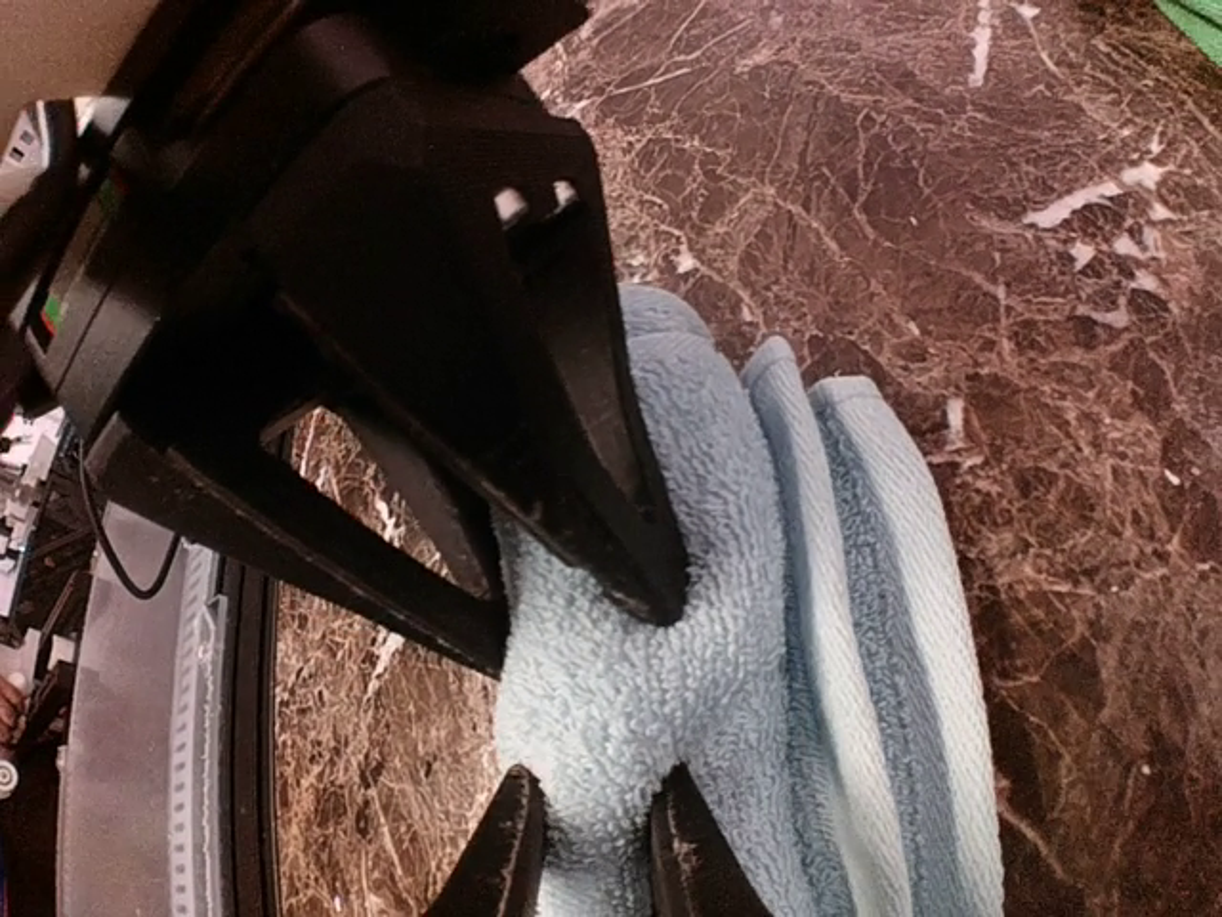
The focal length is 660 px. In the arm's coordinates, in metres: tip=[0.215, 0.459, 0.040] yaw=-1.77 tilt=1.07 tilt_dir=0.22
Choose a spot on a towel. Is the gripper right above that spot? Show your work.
Towel: pixel (795, 688)
Going straight down, the gripper lands at: (595, 791)
Offset right in the image ≈ 0.026 m
Offset up in the image ≈ 0.016 m
Image right, in the arm's axes = (cos(yaw), sin(yaw)) = (cos(-1.77), sin(-1.77)) = (-0.198, -0.980)
Image up, in the arm's axes = (-sin(yaw), cos(yaw)) = (0.980, -0.198)
Move = offset right × image right + offset up × image up = 0.026 × (-0.198, -0.980) + 0.016 × (0.980, -0.198) = (0.011, -0.029) m
Goal = tip + move = (0.215, 0.459) + (0.011, -0.029) = (0.226, 0.430) m
Length of the move = √(0.011² + (-0.029)²) = 0.031 m
Lined up (within 0.02 m)? 0.031 ≥ 0.02, so no
